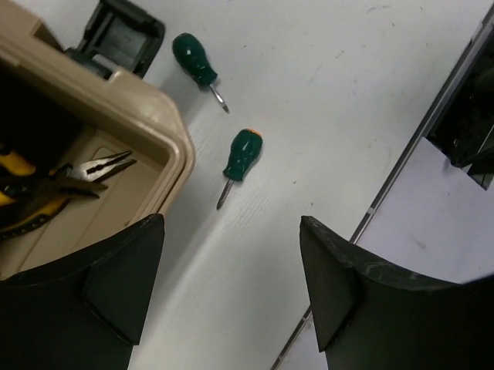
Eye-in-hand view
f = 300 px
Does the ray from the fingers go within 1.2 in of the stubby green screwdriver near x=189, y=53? no
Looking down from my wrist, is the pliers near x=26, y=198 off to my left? yes
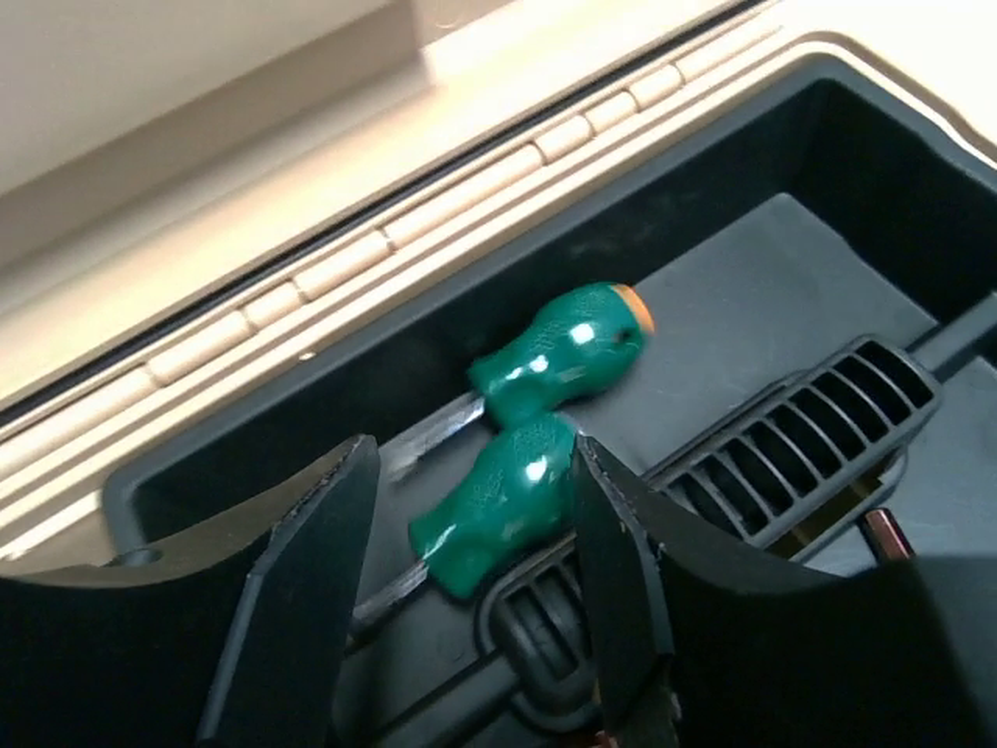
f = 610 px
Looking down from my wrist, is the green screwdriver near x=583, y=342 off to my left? no
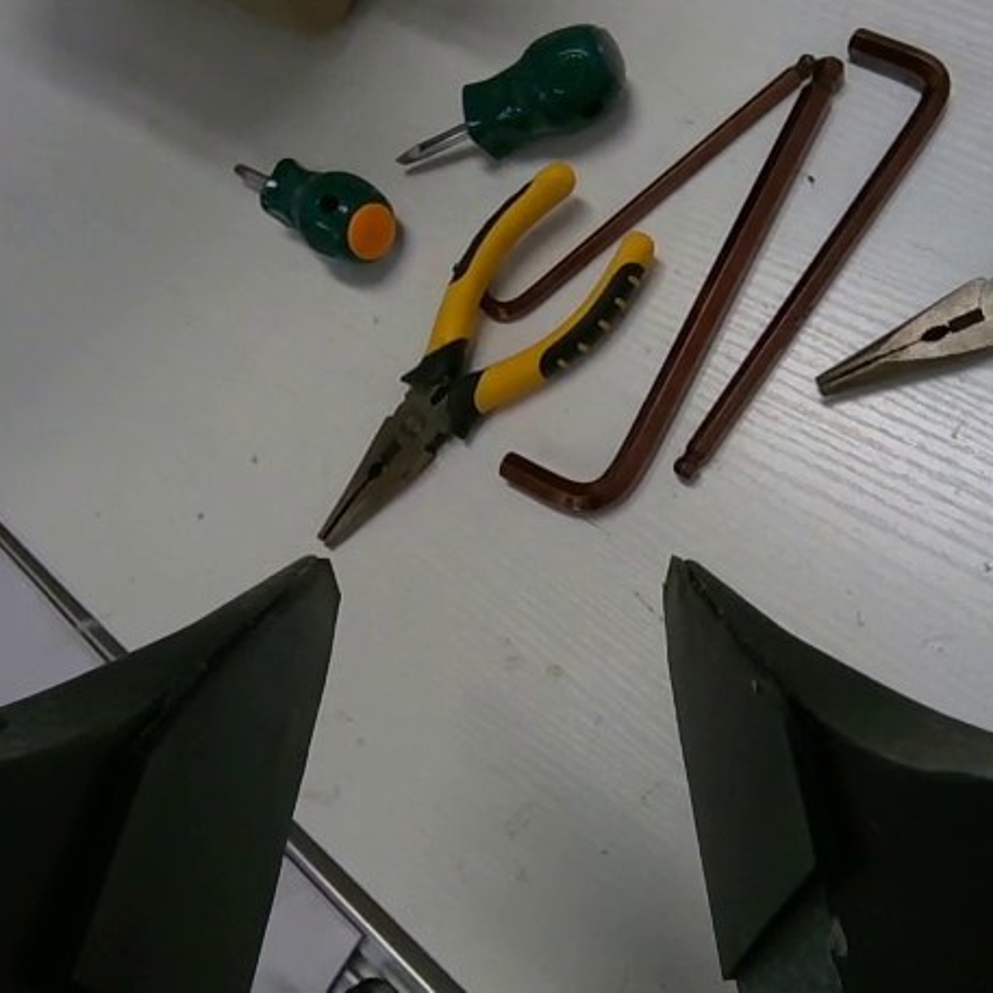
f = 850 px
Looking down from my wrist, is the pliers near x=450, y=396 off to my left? yes
